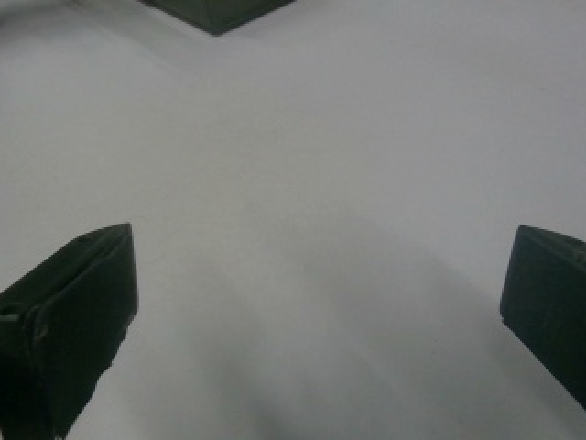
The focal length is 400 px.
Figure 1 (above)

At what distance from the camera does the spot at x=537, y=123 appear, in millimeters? 214 mm
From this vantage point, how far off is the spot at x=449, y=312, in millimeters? 149 mm
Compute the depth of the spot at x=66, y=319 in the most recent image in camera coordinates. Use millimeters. 61 mm
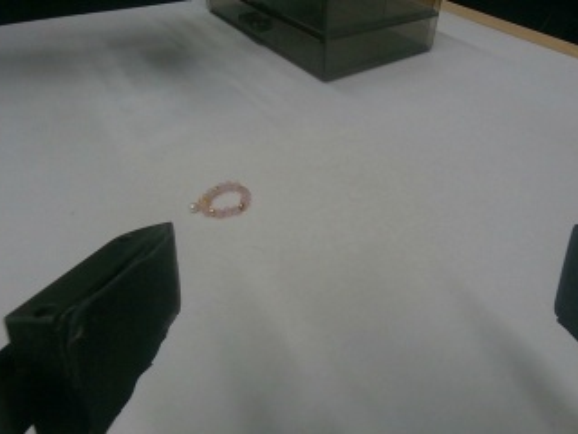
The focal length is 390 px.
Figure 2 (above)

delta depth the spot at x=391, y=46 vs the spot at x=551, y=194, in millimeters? 126 mm
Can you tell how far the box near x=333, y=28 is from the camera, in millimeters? 300 mm
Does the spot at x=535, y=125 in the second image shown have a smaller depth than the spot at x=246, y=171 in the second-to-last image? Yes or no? No
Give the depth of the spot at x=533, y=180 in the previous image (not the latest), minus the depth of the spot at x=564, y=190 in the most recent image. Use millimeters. -29 mm
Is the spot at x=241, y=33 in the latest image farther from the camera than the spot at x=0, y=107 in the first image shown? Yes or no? Yes
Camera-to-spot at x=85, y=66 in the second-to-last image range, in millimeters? 298 mm
